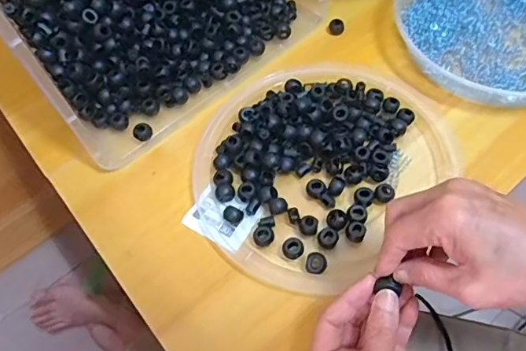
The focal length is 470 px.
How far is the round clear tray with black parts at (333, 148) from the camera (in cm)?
44.4
